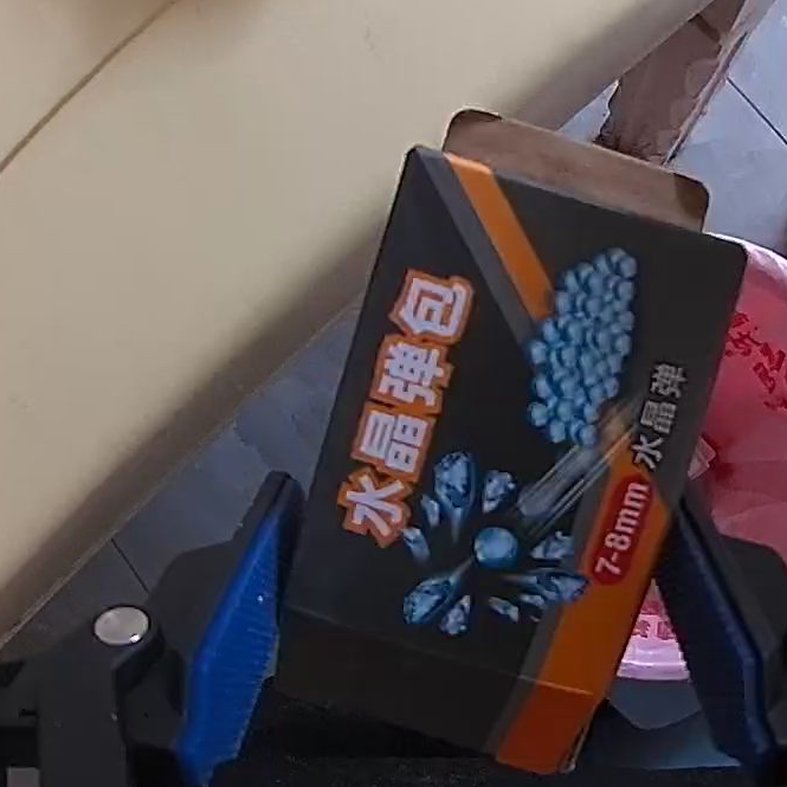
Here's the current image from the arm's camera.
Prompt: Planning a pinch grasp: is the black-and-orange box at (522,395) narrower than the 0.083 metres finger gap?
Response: Yep

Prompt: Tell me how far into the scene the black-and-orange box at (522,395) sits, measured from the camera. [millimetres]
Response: It's roughly 98 millimetres from the lens.

